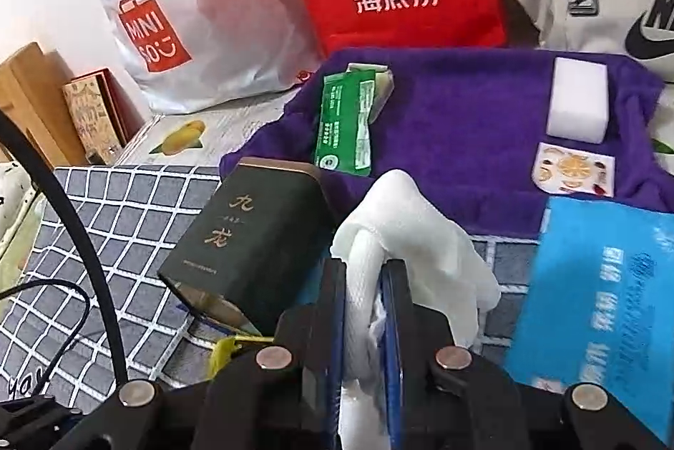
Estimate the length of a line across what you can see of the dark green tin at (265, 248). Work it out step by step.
Physical span ~ 9.2 cm
Endpoints: (203, 206), (308, 277)
Span in pixels = sqrt((308 - 203)**2 + (277 - 206)**2) = 127 px
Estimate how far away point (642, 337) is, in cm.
16.1
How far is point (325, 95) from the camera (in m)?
0.436
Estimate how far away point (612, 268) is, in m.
0.194
